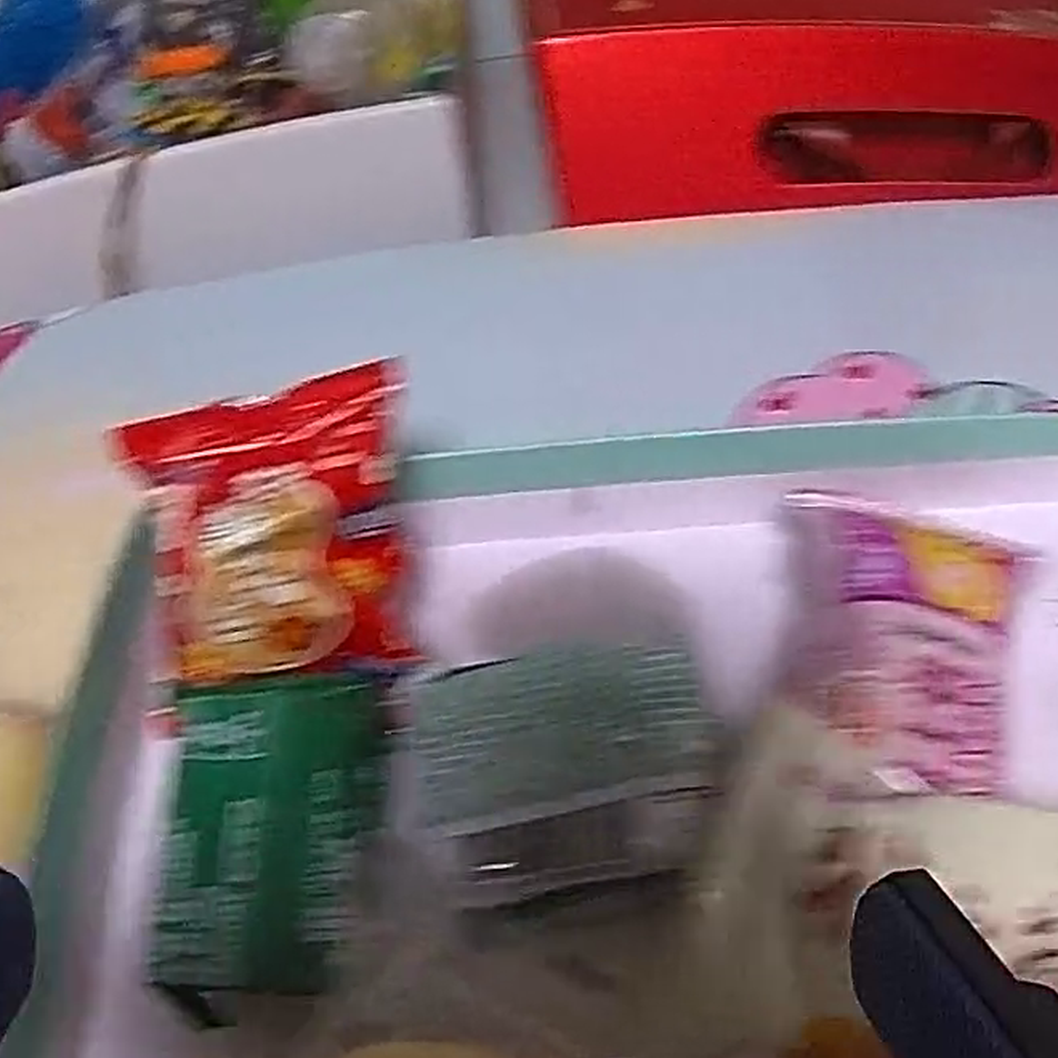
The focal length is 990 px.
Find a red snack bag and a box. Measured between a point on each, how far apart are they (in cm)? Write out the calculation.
Red snack bag: pixel (270, 497), depth ≈ 21.4 cm
Box: pixel (715, 63), depth ≈ 36.6 cm
Gap across the image ≈ 25.6 cm
Depth gap = 36.6 − 21.4 = 15.2 cm
Straight-line distance = √(gap across the image² + depth gap²) = √(25.6² + 15.2²) = 29.8 cm
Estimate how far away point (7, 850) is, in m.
0.218
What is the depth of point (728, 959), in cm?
14.6
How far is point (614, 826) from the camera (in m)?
0.177
